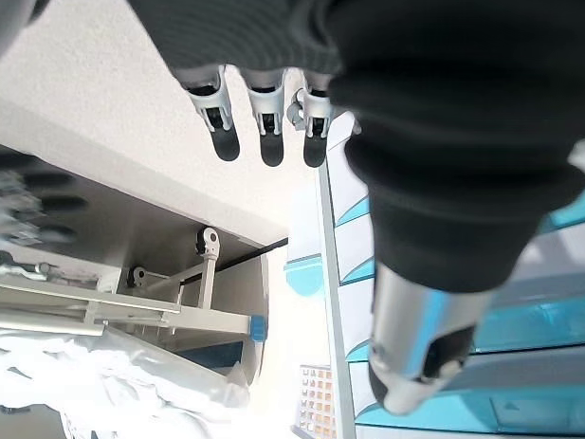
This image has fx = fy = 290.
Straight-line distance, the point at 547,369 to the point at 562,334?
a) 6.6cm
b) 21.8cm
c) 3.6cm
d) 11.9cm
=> c
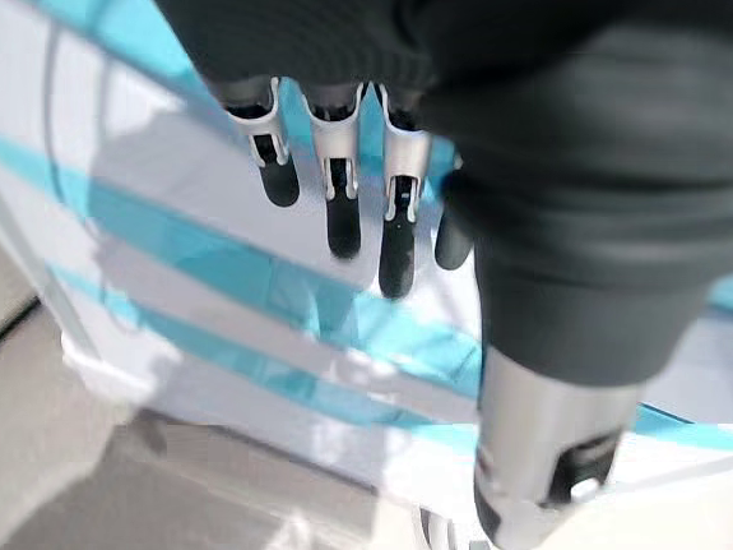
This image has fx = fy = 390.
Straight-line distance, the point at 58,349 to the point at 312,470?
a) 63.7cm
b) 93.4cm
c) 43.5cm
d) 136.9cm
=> c
